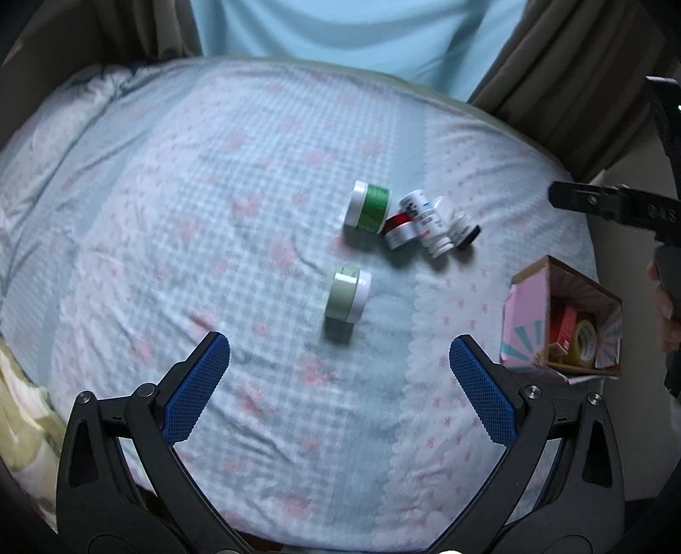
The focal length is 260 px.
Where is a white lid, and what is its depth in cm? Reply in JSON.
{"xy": [360, 298], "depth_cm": 29.5}
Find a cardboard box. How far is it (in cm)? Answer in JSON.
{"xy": [526, 330], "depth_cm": 31.1}
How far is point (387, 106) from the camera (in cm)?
53.3
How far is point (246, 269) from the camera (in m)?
0.348
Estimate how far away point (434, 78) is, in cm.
75.3
